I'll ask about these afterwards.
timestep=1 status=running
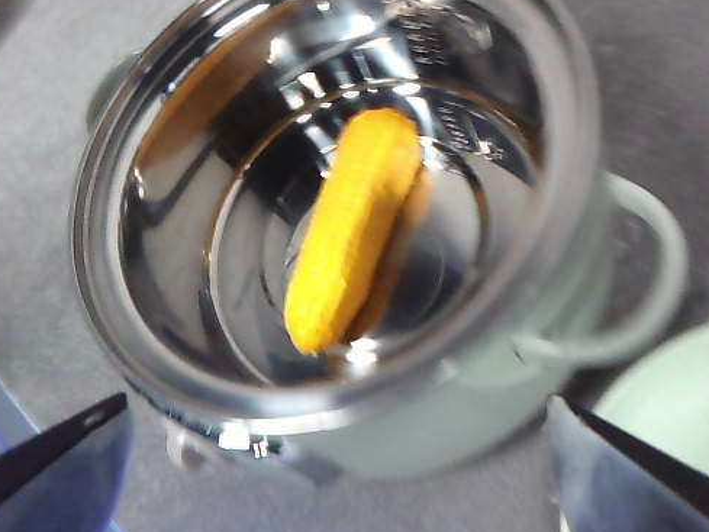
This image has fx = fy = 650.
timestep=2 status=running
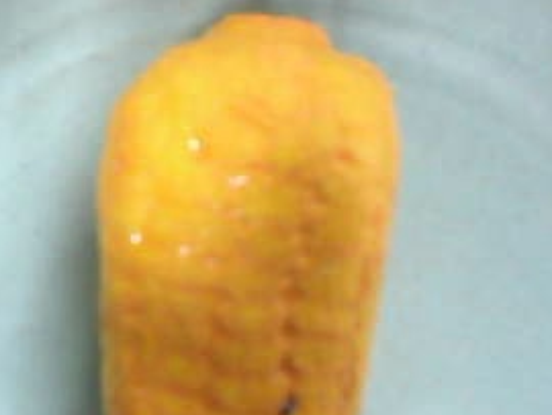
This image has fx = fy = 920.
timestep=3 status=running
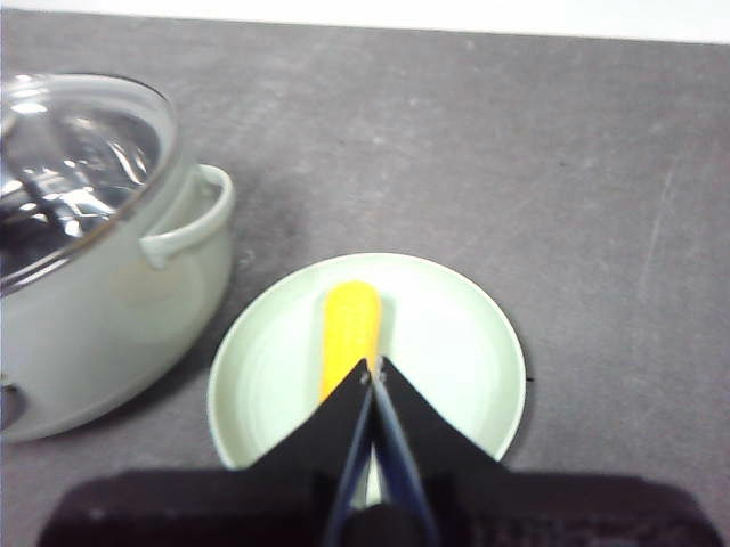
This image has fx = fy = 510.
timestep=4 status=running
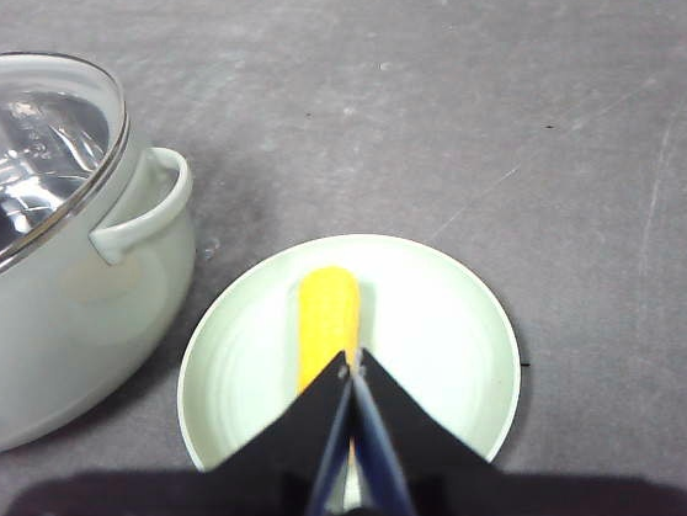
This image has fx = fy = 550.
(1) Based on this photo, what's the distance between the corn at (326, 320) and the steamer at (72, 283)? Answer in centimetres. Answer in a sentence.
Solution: The distance of the corn at (326, 320) from the steamer at (72, 283) is about 13.8 cm.
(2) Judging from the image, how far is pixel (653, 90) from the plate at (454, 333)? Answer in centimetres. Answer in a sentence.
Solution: The distance from pixel (653, 90) to the plate at (454, 333) is 32.9 cm.
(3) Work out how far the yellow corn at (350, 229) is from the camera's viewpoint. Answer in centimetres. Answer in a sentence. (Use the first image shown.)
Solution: The depth of the yellow corn at (350, 229) is 31.2 cm.
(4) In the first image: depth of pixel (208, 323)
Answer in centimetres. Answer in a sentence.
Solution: Pixel (208, 323) lies at roughly 34.9 cm from the camera.
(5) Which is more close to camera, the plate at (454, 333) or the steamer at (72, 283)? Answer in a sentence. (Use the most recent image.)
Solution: Out of the plate at (454, 333) and the steamer at (72, 283), closest to the camera is the steamer.
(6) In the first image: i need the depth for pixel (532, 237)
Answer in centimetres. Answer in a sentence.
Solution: In camera coordinates, pixel (532, 237) has a depth of 22.7 cm.
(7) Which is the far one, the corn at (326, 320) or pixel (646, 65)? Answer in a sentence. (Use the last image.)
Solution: Of the two, the corn at (326, 320) and pixel (646, 65), the farther is pixel (646, 65).
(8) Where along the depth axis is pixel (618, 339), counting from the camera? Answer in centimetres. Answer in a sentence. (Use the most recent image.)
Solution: The depth at pixel (618, 339) is 34.2 cm.
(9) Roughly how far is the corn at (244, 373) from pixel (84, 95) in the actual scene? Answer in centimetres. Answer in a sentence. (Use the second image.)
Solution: Going straight from the corn at (244, 373) to pixel (84, 95) covers 5.2 cm.
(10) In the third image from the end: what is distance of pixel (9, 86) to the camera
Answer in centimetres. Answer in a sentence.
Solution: Pixel (9, 86) appears at a camera distance of 13.0 cm.
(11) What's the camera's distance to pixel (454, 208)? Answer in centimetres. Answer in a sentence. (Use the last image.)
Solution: The depth of pixel (454, 208) is 43.7 cm.
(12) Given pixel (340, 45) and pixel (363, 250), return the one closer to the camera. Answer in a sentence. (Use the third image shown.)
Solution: When pixel (340, 45) and pixel (363, 250) are compared by distance to the camera, the closer is pixel (363, 250).
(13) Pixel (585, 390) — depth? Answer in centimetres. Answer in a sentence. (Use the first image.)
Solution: Pixel (585, 390) lies at roughly 33.1 cm from the camera.
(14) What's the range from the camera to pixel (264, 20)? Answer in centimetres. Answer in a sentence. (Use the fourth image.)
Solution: The distance between the lens and pixel (264, 20) is 69.9 cm.
